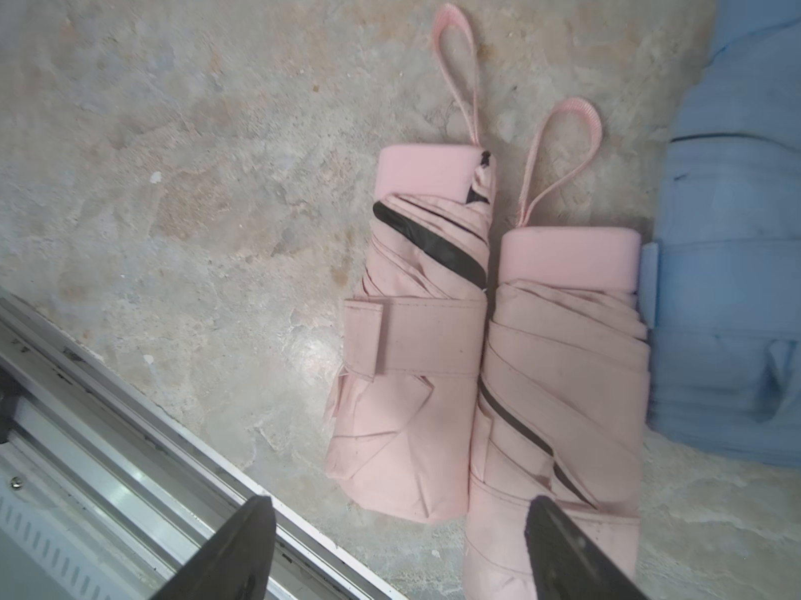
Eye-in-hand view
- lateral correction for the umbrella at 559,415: right
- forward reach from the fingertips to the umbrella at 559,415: 1.6 inches
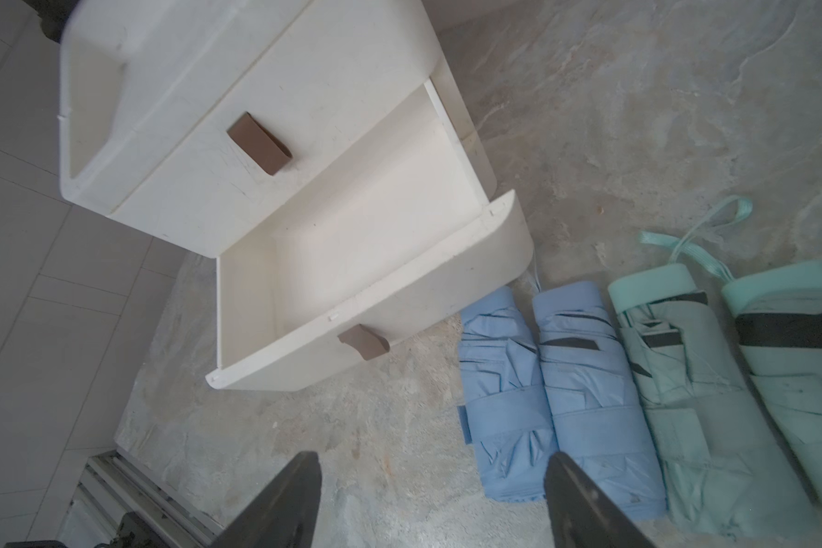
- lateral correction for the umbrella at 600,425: right
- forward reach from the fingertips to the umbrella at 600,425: 3.6 inches
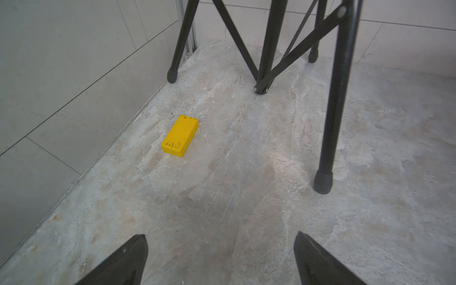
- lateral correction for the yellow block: left
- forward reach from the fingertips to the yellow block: 5.2 inches
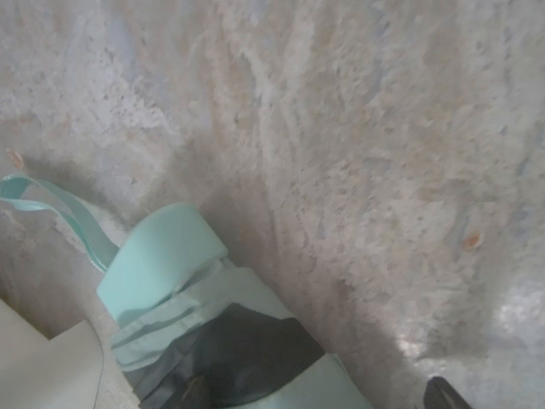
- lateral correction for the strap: left
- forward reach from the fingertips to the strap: 3.0 inches
